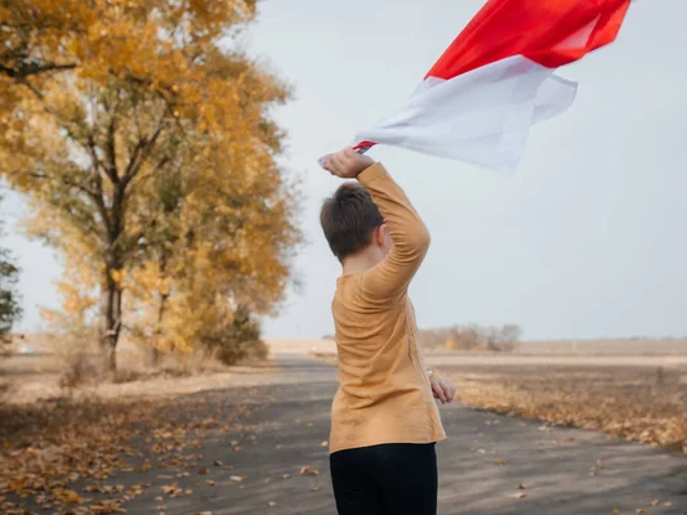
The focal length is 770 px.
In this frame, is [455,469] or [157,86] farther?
[157,86]

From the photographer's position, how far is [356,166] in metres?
2.86

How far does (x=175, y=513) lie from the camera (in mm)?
7135

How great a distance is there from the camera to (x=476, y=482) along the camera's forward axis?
27.0 feet

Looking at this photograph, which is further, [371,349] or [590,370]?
[590,370]

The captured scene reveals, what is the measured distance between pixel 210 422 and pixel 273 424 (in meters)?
1.26

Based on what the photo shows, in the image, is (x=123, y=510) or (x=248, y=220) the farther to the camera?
(x=248, y=220)

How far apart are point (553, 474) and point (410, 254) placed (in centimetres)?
668

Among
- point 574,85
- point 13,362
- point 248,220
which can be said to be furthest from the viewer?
point 13,362

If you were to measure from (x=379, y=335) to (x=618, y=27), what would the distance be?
247 cm

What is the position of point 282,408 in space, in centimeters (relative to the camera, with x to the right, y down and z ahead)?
(-138, 344, 1763)

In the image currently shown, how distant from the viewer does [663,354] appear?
50.0 metres

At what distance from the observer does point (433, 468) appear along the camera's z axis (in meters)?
2.89

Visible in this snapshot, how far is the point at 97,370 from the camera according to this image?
24841 millimetres

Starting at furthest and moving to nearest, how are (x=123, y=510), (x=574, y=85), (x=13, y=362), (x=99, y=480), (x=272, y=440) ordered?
1. (x=13, y=362)
2. (x=272, y=440)
3. (x=99, y=480)
4. (x=123, y=510)
5. (x=574, y=85)

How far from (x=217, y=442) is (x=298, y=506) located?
5251 mm

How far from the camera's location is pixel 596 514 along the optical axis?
6562 millimetres

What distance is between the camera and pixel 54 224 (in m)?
27.4

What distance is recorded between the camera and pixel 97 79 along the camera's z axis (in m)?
12.1

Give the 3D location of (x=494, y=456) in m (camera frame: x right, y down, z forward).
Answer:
(1.95, 2.58, 9.98)

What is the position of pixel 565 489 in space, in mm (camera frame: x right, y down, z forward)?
(2223, 2333, 7717)

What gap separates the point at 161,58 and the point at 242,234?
52.3ft

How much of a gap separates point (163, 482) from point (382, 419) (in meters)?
6.64
